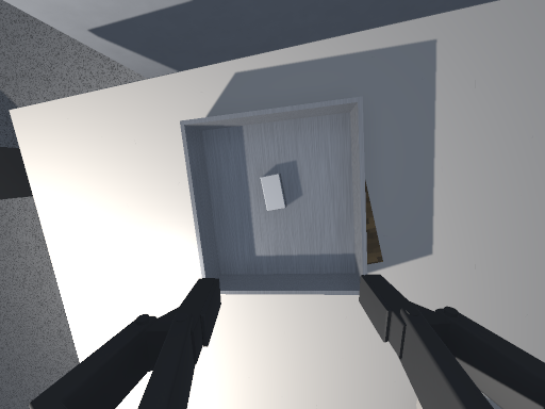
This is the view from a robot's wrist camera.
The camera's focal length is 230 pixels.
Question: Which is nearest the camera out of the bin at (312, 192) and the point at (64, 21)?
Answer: bin at (312, 192)

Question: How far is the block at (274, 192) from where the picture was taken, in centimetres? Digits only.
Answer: 40.8

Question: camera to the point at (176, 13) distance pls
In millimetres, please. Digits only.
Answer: 622

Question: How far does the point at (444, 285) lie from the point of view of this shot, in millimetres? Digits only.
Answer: 412

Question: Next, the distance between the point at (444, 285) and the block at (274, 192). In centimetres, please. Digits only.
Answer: 34.8

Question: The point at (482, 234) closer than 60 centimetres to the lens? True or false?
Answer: true

